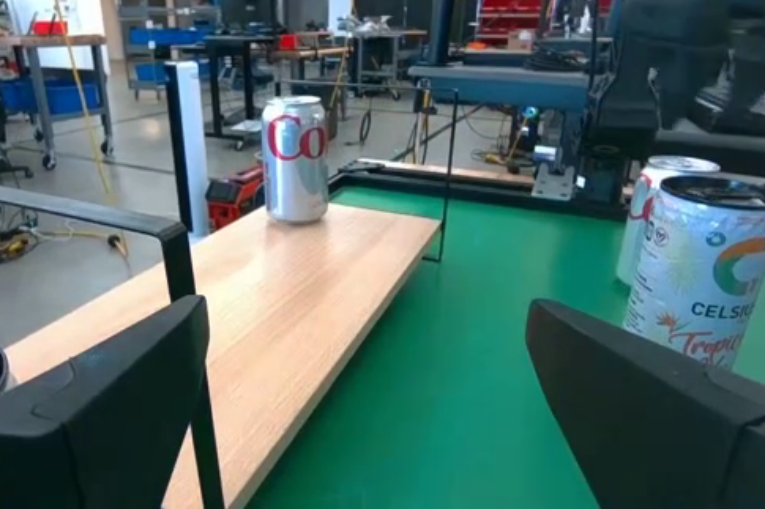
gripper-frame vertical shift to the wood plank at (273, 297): 12.8cm down
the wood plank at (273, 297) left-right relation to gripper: left
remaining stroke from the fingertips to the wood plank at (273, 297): 25.6cm
